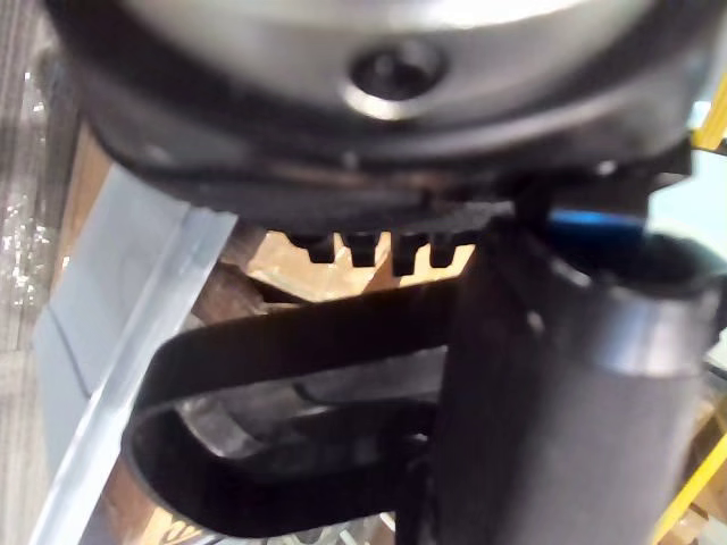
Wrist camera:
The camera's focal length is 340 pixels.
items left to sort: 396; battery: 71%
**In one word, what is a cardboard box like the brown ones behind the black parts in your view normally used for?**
Packaging

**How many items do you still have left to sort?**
There are 396 items left to sort.

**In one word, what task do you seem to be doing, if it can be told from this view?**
Unclear

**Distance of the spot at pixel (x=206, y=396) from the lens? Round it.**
The spot at pixel (x=206, y=396) is at a depth of 0.09m.

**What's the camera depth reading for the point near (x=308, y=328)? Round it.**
The distance between the lens and the point near (x=308, y=328) is 0.10m.

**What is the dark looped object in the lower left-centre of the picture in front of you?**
a black loop-shaped handle or strap

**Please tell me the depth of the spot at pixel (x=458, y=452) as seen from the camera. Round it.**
Relative to the camera, the spot at pixel (x=458, y=452) sits at a depth of 0.07m.

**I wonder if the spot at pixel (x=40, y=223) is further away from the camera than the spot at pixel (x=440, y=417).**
Yes.

